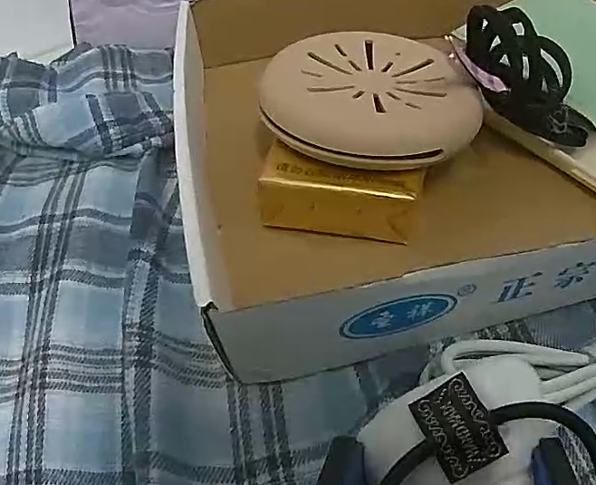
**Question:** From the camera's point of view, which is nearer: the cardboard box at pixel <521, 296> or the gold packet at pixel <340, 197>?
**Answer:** The cardboard box

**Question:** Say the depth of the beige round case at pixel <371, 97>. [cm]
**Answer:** 18.5cm

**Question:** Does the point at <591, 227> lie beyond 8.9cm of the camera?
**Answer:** Yes

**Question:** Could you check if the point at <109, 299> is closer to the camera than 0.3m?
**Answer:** Yes

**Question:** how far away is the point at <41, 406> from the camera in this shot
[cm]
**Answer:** 16.0cm

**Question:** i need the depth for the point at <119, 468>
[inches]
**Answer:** 5.6in

